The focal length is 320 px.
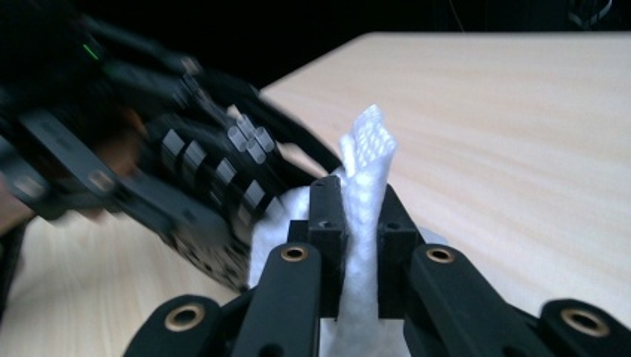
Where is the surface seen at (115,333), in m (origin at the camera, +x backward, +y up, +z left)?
(-0.216, -0.104, 0.134)

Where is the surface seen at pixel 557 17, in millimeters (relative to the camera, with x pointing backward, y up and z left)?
(-1229, 624, -933)

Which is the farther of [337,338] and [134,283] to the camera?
[134,283]

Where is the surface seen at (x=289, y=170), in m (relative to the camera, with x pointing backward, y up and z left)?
(-0.133, 0.004, 0.010)

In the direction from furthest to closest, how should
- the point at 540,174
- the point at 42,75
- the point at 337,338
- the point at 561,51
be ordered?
the point at 561,51 > the point at 540,174 > the point at 42,75 > the point at 337,338

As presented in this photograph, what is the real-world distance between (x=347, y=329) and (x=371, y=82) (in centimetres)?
38.2

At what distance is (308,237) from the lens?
77 millimetres

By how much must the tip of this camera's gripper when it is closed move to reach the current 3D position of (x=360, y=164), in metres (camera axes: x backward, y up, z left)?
(0.005, 0.013, -0.006)

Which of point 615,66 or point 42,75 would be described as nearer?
point 42,75

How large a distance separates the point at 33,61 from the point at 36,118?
2.8 centimetres

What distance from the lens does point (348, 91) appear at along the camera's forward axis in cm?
41.7

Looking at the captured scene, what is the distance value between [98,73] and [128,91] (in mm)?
14

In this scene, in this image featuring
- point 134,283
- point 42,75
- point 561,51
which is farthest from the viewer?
point 561,51

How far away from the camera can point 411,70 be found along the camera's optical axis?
0.411 metres

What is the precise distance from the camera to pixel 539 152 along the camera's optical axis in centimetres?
23.0

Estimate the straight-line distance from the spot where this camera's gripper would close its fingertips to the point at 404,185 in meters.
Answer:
0.146

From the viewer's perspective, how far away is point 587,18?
1.217 metres

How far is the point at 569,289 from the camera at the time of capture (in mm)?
153

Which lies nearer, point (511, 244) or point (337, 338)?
point (337, 338)

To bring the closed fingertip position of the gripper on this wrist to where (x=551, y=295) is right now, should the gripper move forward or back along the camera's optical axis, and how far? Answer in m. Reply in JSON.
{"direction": "forward", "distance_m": 0.041}

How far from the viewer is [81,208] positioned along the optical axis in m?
0.116

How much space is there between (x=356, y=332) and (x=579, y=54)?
385 millimetres

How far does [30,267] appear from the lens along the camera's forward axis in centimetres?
31.7

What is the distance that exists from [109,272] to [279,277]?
10.79 inches

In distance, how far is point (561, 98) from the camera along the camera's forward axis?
0.885ft

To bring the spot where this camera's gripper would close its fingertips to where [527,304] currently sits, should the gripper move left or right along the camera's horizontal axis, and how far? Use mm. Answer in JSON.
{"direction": "right", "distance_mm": 93}
